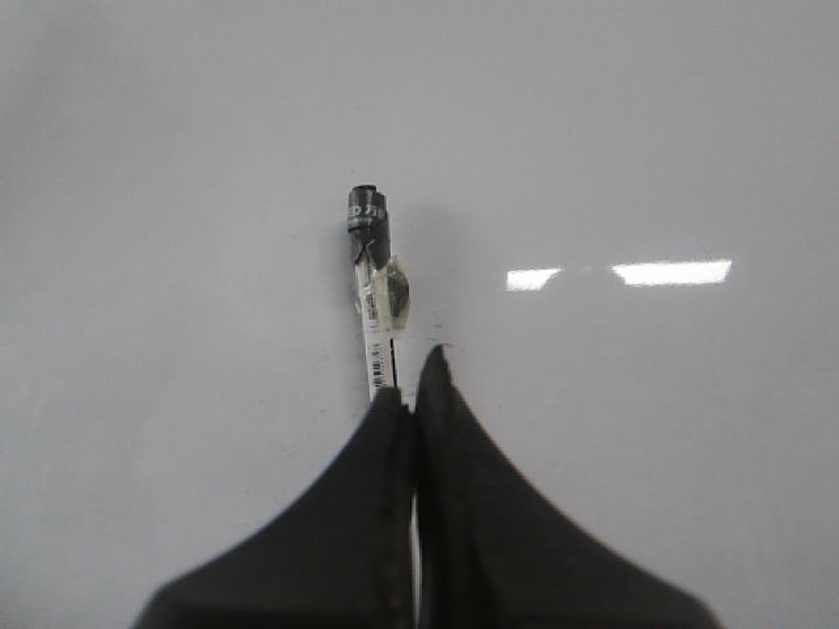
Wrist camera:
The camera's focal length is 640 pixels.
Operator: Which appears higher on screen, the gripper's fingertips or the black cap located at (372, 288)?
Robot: the black cap located at (372, 288)
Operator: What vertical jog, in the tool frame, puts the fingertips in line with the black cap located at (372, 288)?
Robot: down: 4.3 cm
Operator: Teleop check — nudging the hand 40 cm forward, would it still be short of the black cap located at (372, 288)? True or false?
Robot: false
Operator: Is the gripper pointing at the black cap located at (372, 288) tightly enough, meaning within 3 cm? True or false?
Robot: false
